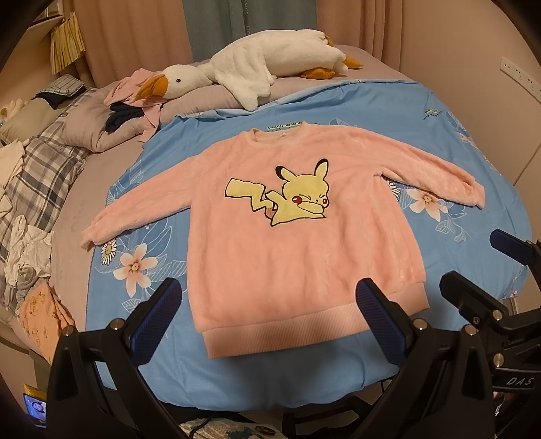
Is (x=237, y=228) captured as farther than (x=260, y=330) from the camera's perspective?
Yes

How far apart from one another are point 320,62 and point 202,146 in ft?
1.710

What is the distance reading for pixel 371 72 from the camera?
68.6cm

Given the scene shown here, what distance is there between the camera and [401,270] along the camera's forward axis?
0.252 meters

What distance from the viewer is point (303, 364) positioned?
20.9cm

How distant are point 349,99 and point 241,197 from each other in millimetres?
514

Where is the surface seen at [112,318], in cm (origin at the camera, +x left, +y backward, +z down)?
(28.3, -25.1, 17.5)

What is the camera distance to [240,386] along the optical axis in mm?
195

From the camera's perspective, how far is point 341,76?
647 millimetres

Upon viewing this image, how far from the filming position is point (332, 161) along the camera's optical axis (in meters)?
0.401

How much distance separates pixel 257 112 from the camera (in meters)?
0.556

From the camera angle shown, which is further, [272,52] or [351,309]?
[272,52]

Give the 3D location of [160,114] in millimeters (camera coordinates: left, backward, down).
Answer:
(394, -584, -371)

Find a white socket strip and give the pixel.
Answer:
[519, 74]

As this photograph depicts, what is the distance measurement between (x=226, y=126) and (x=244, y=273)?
44.1 cm

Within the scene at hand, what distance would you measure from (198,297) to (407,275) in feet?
0.980

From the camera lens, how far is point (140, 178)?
45.7cm

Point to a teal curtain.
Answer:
[250, 20]

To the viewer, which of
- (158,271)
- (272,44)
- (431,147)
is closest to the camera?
(158,271)
